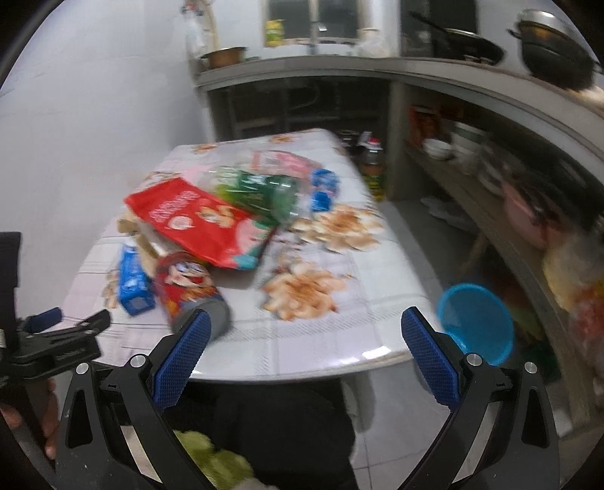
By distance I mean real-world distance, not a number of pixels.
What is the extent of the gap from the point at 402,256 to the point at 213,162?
1.846 ft

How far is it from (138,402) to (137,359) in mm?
22

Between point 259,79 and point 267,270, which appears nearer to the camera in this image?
point 267,270

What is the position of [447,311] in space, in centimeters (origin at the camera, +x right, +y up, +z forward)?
(39.8, -17.9, 56.3)

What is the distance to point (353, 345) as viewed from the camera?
0.709 feet

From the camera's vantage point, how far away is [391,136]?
3.301 feet

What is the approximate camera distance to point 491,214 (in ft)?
1.740

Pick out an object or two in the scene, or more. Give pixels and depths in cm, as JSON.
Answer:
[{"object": "blue basket", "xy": [475, 320], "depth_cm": 56.3}, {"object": "red bag", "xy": [196, 222], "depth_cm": 29.3}, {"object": "red can", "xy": [188, 290], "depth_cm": 20.6}, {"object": "bottle", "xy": [372, 165], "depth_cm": 106.0}]

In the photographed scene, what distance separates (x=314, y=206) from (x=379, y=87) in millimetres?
1317

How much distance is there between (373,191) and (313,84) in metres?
0.766

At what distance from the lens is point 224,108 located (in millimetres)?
1251

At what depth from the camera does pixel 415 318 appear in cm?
9.4

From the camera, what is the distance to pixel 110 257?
324 mm

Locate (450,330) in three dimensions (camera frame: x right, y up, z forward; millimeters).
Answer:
(454, -262, 610)

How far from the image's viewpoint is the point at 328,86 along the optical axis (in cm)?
115.7

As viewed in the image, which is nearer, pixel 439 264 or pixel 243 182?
pixel 243 182

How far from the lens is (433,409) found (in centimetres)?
48.3

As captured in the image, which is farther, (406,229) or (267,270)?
(406,229)
